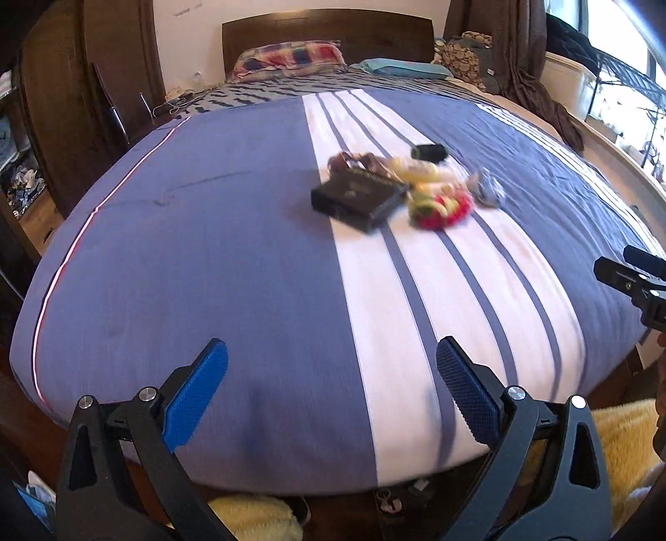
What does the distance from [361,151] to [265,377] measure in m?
0.33

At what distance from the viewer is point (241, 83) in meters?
1.07

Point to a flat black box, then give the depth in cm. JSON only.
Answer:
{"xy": [358, 200], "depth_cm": 22.7}

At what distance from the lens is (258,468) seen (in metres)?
0.11

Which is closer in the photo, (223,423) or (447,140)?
(223,423)

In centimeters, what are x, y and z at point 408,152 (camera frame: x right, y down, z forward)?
(11.0, -17.2, 34.3)

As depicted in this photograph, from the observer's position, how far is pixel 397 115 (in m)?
0.48

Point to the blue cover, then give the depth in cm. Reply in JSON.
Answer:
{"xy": [250, 250], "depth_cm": 21.6}

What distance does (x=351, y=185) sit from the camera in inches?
9.58

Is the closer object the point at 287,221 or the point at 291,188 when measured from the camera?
the point at 287,221

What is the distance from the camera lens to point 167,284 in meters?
0.19

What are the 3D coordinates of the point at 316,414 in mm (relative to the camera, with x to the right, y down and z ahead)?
(-10, 84, 131)

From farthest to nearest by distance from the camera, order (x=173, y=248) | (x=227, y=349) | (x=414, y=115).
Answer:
(x=414, y=115) > (x=173, y=248) > (x=227, y=349)

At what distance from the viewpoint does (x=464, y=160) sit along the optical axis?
0.33 meters

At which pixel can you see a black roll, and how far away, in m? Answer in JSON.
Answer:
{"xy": [429, 152], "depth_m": 0.298}

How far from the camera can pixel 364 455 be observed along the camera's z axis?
12.0cm

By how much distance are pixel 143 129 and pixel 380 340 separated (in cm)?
168.1

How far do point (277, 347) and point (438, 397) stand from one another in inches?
4.18

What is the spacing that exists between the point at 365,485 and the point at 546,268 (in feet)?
0.77

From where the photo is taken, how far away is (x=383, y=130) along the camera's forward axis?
41.5cm
